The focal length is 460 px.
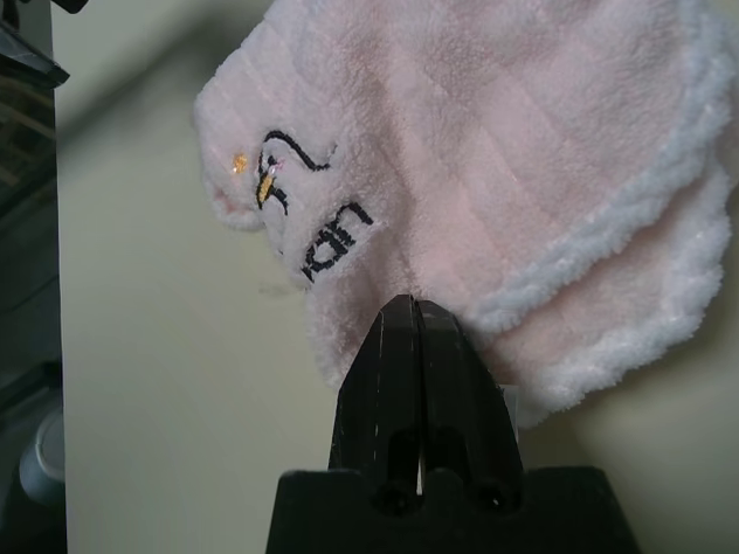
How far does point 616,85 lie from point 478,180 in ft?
0.122

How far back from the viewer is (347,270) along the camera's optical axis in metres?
0.121

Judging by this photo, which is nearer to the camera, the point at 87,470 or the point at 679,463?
the point at 679,463

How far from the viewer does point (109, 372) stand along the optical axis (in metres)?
0.225

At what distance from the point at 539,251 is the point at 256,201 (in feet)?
0.264

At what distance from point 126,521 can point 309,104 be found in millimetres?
183

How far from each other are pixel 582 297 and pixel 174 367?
17.4 cm

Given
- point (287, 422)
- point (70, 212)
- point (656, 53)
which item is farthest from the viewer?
point (70, 212)

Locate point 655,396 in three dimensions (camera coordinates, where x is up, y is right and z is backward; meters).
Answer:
(-0.034, 0.081, -0.131)

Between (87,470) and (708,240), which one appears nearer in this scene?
(708,240)

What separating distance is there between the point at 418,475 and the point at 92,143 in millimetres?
336

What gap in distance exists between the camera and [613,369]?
4.51 inches

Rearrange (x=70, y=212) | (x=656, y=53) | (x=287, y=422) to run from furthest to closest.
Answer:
(x=70, y=212) > (x=287, y=422) > (x=656, y=53)

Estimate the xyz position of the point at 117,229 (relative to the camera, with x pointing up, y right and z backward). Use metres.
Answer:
(0.028, -0.148, -0.267)

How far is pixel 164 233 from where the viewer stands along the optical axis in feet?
0.811

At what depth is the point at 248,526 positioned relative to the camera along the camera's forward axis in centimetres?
16.7

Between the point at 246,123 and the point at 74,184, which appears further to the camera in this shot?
the point at 74,184

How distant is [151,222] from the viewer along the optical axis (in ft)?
0.839

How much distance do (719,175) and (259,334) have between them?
6.46 inches

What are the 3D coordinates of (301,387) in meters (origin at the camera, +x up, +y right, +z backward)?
(-0.043, -0.027, -0.179)

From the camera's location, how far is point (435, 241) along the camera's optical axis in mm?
123

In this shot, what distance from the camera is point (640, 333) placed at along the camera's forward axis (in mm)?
113

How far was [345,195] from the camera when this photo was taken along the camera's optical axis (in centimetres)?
12.1
